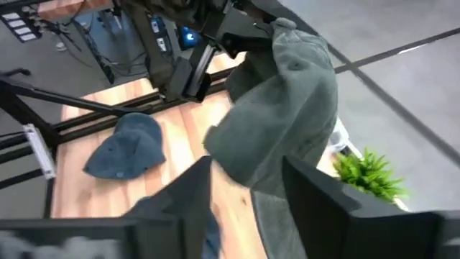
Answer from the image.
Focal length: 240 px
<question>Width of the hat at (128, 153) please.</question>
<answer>approx. 0.131 m</answer>
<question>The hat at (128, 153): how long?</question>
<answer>approx. 0.192 m</answer>
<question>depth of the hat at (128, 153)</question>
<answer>approx. 0.600 m</answer>
